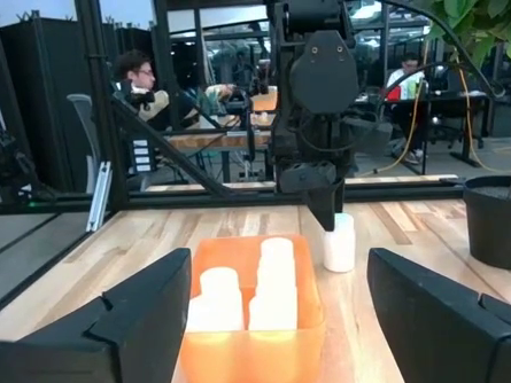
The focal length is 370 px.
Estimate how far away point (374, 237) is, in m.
0.591
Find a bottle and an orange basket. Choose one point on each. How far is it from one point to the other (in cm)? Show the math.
Bottle: pixel (340, 240), depth ≈ 48.2 cm
Orange basket: pixel (235, 361), depth ≈ 28.2 cm
Offset across the image ≈ 14.6 cm
Depth offset = 48.2 − 28.2 = 20.0 cm
Straight-line distance = √(offset across the image² + depth offset²) = √(14.6² + 20.0²) = 24.8 cm
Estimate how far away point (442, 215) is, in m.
0.668
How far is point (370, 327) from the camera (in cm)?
38.5
